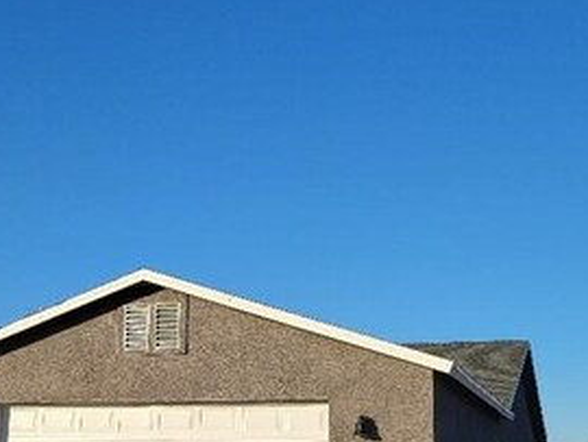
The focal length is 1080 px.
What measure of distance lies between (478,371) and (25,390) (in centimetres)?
937

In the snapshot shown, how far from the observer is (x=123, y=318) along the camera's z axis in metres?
14.3

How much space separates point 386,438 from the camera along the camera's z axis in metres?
12.7

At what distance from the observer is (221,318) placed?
13.7m

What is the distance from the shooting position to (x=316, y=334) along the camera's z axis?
43.4 ft

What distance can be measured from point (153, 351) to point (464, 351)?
9.84 m

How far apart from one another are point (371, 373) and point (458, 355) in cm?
922

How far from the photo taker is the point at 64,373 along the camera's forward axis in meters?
14.4

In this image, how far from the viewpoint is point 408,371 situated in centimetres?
1281

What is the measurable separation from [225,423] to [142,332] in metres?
1.68

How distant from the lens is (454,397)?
14.3m

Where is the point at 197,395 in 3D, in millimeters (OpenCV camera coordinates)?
(-1241, 2241, 13616)

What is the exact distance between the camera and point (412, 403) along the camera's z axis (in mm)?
12686

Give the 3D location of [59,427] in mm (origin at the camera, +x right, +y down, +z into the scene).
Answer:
(-3193, 2827, 14333)

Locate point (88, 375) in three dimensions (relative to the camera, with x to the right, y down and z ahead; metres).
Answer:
(-2.77, 2.09, 14.25)

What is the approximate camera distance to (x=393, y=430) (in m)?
12.7
